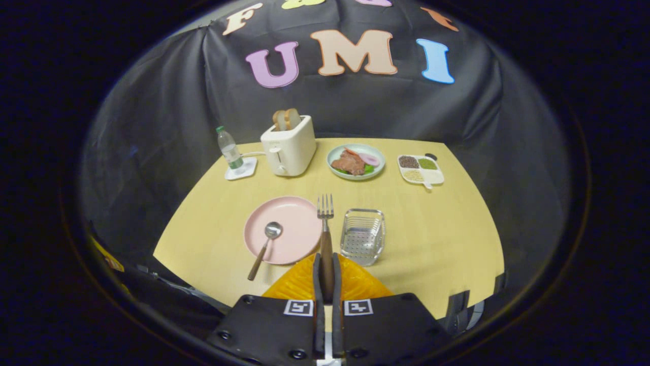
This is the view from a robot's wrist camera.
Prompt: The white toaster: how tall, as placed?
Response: 17.3 centimeters

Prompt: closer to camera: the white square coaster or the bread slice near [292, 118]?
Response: The bread slice

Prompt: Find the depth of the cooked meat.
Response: 52.0 centimeters

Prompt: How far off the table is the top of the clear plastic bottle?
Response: 21.4 centimeters

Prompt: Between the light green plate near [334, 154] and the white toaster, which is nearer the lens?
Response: The white toaster

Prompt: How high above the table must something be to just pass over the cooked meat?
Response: 4.5 centimeters

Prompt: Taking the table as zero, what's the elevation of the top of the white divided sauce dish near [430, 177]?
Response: 1.8 centimeters

